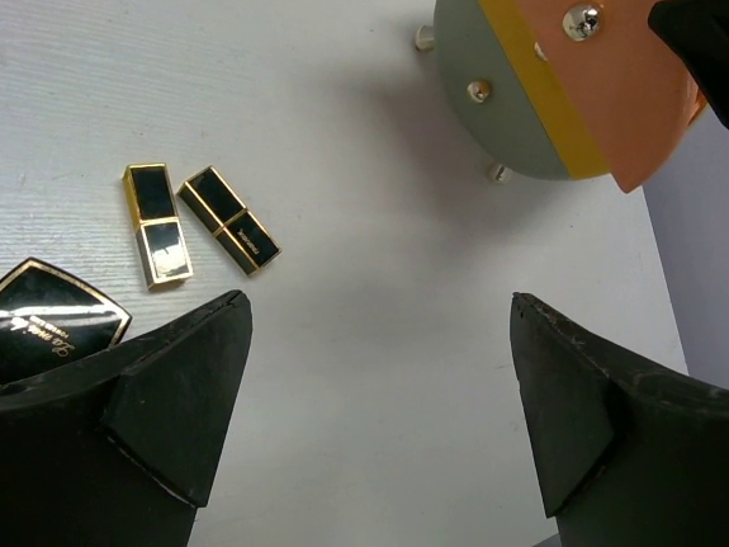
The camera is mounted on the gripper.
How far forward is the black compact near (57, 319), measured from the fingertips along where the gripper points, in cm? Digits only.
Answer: 5.3
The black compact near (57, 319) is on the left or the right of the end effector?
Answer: left
